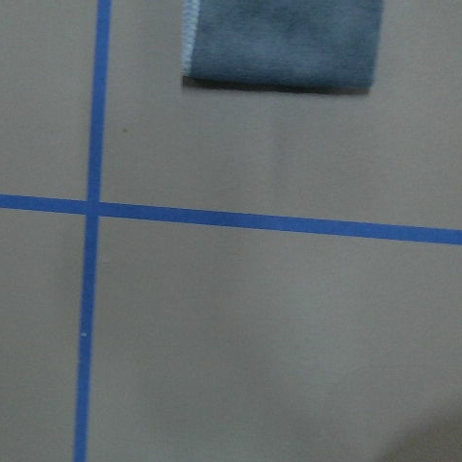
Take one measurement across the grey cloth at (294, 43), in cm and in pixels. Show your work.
True size ≈ 12.3 cm
Opposite edges: (184, 43), (377, 43)
Size in the image = 377 - 184 = 193 px
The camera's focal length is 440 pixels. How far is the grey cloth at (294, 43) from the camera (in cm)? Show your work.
Distance from the camera = focal length × true size / size in the image = 440 × 12.3 / 193 = 28.0 cm
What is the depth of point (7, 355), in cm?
33.5
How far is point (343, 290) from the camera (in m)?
0.303
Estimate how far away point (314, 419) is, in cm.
31.1
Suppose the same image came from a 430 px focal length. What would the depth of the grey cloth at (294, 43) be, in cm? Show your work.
Distance from the camera = focal length × true size / size in the image = 430 × 12.3 / 193 = 27.4 cm
